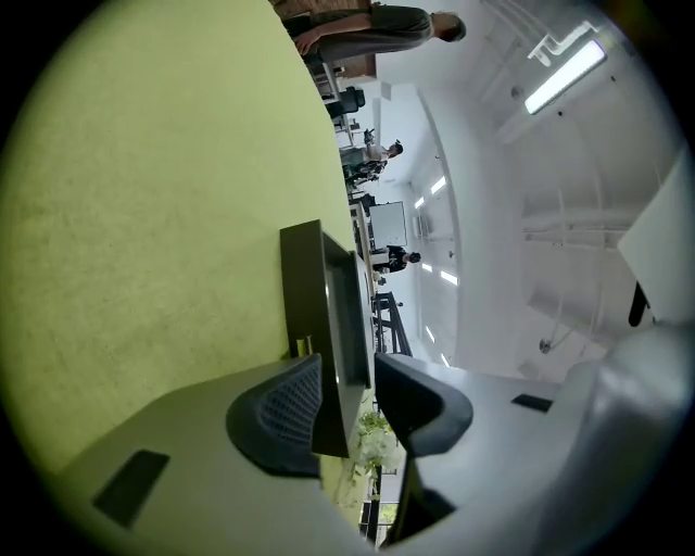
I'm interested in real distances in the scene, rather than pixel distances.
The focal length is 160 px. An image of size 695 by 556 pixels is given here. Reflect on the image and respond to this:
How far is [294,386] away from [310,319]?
0.170ft

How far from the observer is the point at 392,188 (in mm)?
4336

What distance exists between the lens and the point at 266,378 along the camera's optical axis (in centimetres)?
6.1

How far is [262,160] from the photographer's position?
3.99 inches

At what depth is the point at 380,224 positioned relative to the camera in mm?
3563

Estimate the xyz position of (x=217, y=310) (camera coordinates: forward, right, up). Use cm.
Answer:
(6.2, -5.9, -1.5)

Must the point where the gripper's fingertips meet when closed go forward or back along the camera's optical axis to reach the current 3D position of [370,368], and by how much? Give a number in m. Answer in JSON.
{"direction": "forward", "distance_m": 0.132}

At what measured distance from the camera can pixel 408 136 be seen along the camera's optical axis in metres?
2.920

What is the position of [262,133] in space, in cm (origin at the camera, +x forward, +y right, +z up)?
(9.8, -6.9, 11.6)

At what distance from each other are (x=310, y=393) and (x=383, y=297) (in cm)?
224.0

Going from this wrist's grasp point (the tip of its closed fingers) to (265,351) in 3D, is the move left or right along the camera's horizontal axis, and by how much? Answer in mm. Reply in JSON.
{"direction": "left", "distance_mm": 58}

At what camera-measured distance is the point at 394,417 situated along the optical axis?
0.233 ft

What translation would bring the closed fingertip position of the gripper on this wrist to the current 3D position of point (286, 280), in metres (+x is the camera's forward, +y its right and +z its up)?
(0.009, -0.054, 0.050)

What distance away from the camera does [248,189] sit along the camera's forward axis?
8.8cm

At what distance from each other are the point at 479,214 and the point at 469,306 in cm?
139.1

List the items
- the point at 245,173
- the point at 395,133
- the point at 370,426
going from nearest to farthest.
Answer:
the point at 245,173 → the point at 370,426 → the point at 395,133

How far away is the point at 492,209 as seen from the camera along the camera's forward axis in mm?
1871

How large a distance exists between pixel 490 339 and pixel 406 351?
2.318 meters

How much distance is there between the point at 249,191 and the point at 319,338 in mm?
116

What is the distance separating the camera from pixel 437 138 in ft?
6.220

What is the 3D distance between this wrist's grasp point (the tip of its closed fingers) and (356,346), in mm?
150

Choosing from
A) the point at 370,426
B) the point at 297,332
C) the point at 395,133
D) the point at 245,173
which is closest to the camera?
the point at 245,173

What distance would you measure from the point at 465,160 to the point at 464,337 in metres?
2.760

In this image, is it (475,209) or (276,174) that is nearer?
(276,174)

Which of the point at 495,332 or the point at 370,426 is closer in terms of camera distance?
the point at 370,426

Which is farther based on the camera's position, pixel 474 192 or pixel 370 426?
pixel 474 192

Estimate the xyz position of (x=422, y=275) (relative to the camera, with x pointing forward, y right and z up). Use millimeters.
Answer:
(4227, 2043, 19)
